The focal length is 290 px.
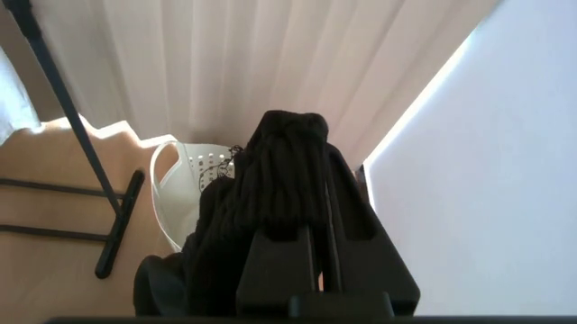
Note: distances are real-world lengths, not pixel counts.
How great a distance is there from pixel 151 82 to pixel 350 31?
0.71 meters

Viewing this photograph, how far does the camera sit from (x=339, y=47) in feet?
2.99

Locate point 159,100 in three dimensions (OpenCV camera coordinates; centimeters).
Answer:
(-49.2, -24.3, 112.3)

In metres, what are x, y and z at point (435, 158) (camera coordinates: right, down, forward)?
(0.478, -0.015, 0.939)

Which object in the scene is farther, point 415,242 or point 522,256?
point 415,242

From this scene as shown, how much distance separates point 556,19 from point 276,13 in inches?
25.95

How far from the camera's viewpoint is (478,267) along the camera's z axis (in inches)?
28.69

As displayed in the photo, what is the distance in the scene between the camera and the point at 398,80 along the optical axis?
101.4 centimetres

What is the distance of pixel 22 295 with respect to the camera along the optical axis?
0.86 meters

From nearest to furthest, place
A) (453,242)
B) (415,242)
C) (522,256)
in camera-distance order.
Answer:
(522,256)
(453,242)
(415,242)

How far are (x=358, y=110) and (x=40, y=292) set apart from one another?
1.21 m

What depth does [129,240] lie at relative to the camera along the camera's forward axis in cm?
102.0

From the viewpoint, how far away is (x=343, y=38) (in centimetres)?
88.4

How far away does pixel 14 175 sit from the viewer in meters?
1.03

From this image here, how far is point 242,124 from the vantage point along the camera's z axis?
4.042 ft

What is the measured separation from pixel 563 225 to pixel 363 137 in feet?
2.55

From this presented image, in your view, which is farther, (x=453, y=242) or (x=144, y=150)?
(x=144, y=150)

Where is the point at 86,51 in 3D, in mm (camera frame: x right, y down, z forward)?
(-661, -368, 953)

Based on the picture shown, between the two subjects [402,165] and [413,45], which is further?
[402,165]

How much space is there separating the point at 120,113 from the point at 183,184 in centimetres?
51.4

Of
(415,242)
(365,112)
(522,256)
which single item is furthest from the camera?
(365,112)

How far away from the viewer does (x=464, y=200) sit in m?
0.80

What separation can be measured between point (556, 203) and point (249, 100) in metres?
0.92
